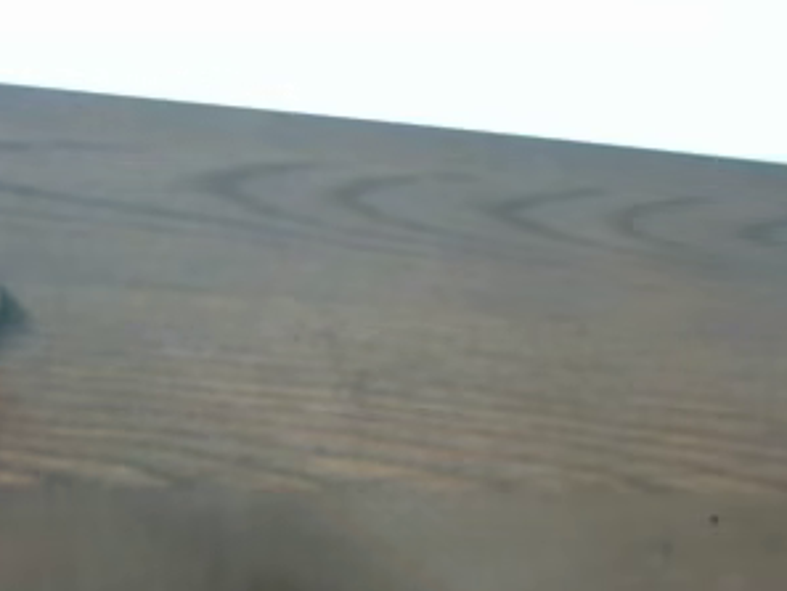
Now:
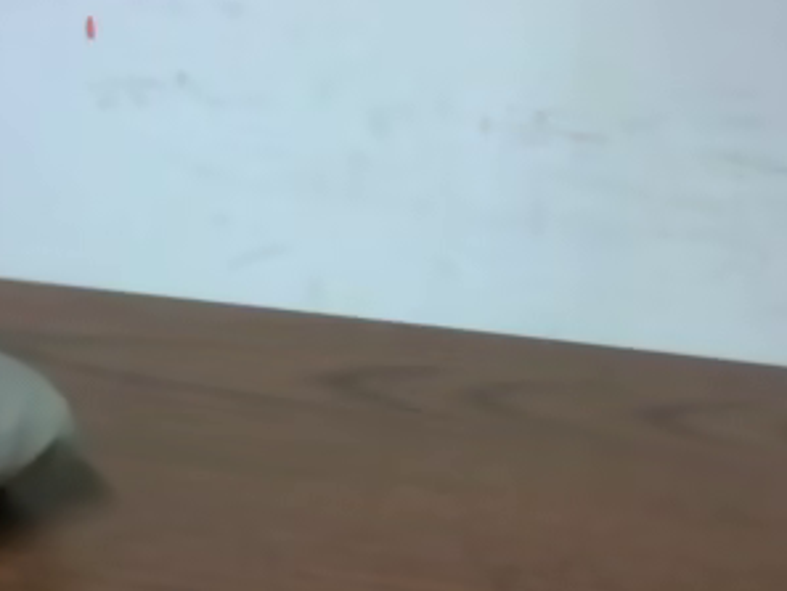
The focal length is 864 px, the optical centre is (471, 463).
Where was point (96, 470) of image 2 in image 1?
[14, 297]
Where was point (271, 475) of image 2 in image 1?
[164, 293]
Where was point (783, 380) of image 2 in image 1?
[626, 164]
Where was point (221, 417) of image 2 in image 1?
[113, 233]
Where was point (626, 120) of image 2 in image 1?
out of view
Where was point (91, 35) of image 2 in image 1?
out of view
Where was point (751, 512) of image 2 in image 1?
[570, 309]
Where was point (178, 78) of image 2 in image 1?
out of view
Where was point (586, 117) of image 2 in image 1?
out of view
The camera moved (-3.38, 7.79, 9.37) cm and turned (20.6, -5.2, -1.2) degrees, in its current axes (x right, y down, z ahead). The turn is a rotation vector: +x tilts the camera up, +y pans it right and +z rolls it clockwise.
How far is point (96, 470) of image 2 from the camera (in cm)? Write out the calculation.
Match in image 1: (14, 297)
Lens distortion: small
With the camera's turn undone = (14, 297) rotated by (-20.6, 5.2, 1.2) degrees = (113, 603)
Parallax in y = 603 - 470 = 133 px
Pixels from centre = 603 - 463 = 140 px
Depth = (focal length · move down - pixels from centre · move ahead) / parallax = (864 · 7.79 - 140 · 9.37) / 133 = (6730.56 - 1311.8) / 133 = 5418.76 / 133 = 40.7 cm
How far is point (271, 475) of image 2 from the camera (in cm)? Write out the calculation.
Match in image 1: (164, 293)
Lens distortion: small
With the camera's turn undone = (164, 293) rotated by (-20.6, 5.2, 1.2) degrees = (252, 602)
Parallax in y = 602 - 475 = 127 px
Pixels from centre = 602 - 463 = 139 px
Depth = (focal length · move down - pixels from centre · move ahead) / parallax = (864 · 7.79 - 139 · 9.37) / 127 = (6730.56 - 1302.43) / 127 = 5428.13 / 127 = 42.7 cm
